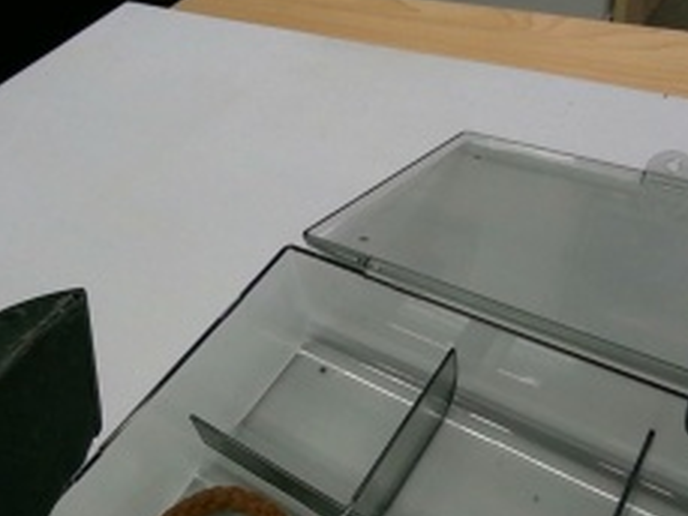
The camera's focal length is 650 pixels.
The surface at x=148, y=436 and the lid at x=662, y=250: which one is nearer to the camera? The surface at x=148, y=436 is the nearer one.
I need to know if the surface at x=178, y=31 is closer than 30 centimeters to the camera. No.
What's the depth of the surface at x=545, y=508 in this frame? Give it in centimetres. The camera is 18.3 centimeters from the surface at x=545, y=508.
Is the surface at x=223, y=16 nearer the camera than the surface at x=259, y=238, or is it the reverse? Going with the surface at x=259, y=238.
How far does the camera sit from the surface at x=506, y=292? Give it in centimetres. The camera is 23.8 centimeters from the surface at x=506, y=292.
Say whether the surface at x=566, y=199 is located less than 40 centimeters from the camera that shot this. Yes.
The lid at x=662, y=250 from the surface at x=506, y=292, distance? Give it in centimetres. roughly 6.0 centimeters
